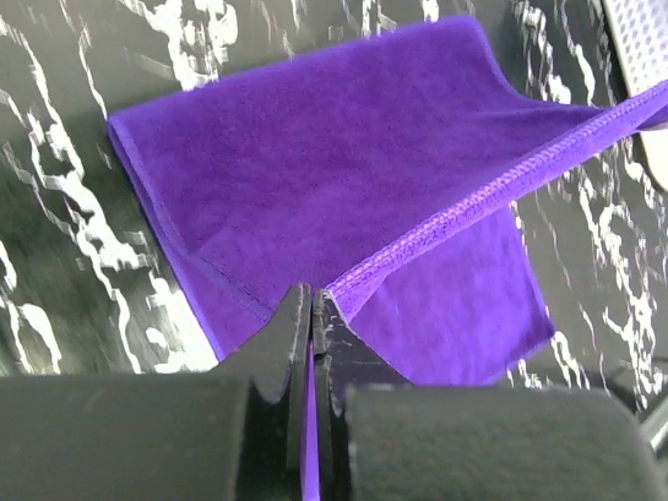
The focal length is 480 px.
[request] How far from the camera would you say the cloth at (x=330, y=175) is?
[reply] approximately 13.2 inches
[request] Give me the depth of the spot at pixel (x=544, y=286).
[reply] approximately 18.2 inches
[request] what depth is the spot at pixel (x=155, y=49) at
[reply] approximately 11.8 inches
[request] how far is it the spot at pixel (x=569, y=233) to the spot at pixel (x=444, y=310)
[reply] approximately 7.1 inches
